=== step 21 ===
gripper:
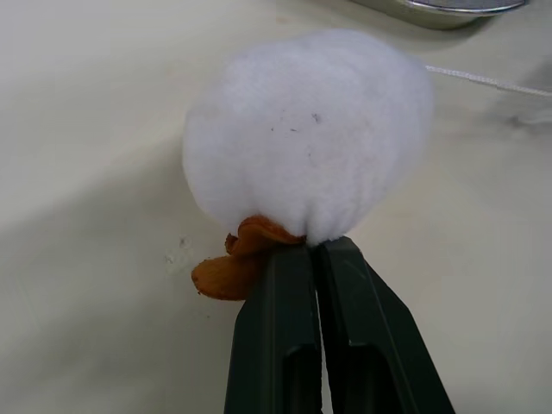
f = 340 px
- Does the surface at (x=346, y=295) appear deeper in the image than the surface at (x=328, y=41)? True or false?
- False.
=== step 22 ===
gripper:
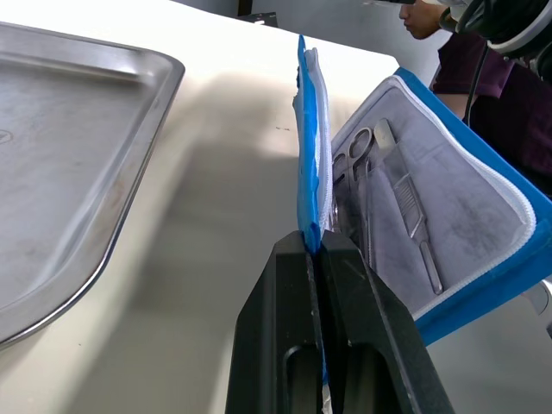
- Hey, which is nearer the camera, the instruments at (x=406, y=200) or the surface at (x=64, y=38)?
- The instruments at (x=406, y=200) sits closer.
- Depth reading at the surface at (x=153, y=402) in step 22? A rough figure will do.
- Roughly 4 in from the viewpoint.
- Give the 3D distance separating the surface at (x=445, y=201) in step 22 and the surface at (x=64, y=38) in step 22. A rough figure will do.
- approx 13 in
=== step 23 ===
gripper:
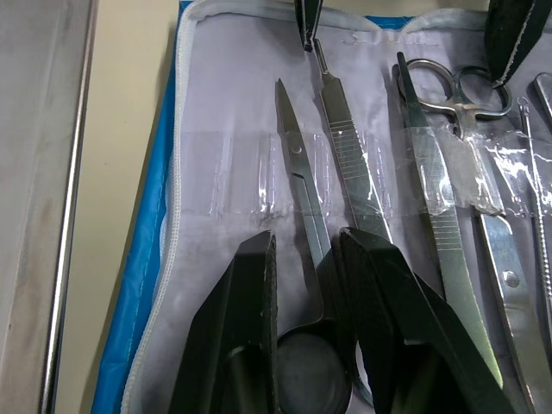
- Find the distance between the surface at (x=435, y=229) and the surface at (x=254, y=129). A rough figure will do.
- Around 3 in, point to point.
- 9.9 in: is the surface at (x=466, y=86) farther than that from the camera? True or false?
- False.
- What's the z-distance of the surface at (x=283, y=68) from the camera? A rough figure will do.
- I'd estimate 5 in.
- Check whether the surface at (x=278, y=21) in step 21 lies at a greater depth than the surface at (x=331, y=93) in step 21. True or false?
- True.
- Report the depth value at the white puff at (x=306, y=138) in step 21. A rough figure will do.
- 3 in or so.
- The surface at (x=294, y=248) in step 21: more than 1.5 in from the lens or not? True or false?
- True.
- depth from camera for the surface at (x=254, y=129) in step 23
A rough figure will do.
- 5 in or so.
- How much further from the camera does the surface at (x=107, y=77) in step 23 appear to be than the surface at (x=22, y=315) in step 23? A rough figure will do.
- Around 2 in deeper.
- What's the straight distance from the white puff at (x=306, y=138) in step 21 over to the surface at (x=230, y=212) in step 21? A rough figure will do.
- About 1 in apart.
